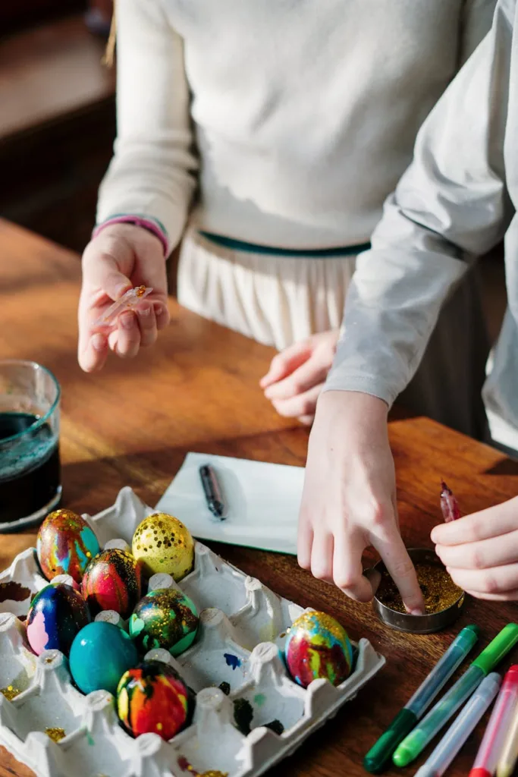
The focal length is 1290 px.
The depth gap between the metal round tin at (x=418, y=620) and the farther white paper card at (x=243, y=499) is 5.3 inches.
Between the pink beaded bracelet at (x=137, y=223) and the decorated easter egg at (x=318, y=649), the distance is 18.3 inches.
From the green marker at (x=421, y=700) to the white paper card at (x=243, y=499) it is 9.6 inches.
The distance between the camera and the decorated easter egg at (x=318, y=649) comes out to 32.2 inches.
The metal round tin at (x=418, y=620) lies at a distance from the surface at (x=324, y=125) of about 19.0 inches.
